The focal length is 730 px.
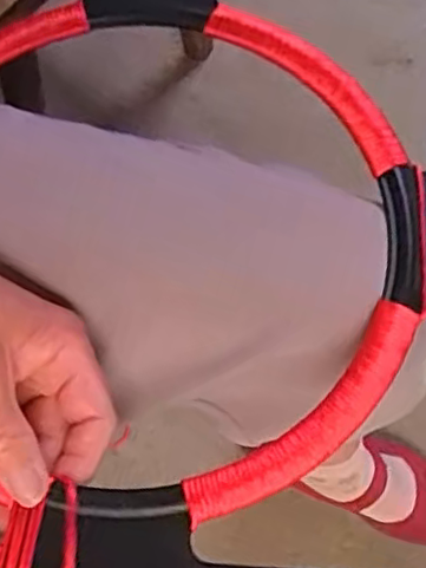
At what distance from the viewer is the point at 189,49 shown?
968 millimetres

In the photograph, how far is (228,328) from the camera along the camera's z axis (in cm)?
34.3

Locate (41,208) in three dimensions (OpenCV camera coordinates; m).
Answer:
(-0.084, -0.036, 0.354)

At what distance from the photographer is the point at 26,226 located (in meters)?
0.348

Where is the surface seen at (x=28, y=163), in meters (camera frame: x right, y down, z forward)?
(-0.094, -0.060, 0.368)

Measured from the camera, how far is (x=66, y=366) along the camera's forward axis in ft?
1.055

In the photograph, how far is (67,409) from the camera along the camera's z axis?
0.324 meters

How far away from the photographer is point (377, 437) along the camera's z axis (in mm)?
808

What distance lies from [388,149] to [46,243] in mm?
173

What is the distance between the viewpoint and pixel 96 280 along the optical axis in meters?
0.346

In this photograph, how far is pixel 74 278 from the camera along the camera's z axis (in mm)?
345

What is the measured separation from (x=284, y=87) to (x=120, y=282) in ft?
2.239

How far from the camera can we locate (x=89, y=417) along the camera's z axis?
0.323 metres

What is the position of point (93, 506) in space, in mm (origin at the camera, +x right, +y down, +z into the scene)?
(-52, 96, 305)

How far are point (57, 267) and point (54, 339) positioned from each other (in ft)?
0.142

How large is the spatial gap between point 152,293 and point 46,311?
2.03 inches

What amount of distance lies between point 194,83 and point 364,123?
671 millimetres

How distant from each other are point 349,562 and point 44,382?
1.950 ft
